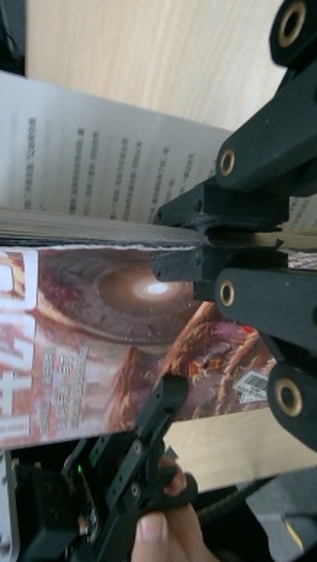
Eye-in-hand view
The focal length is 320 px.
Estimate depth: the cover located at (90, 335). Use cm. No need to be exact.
17 cm
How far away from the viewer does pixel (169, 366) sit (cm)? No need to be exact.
19 cm
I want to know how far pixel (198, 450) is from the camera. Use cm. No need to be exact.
45 cm
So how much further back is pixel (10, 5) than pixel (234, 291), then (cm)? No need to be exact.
152 cm
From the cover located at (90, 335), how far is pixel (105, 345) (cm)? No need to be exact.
1 cm
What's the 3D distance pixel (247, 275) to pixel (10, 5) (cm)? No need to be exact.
222 cm
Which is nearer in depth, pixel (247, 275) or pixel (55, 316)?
Pixel (247, 275)
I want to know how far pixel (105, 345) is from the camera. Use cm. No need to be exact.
17 cm
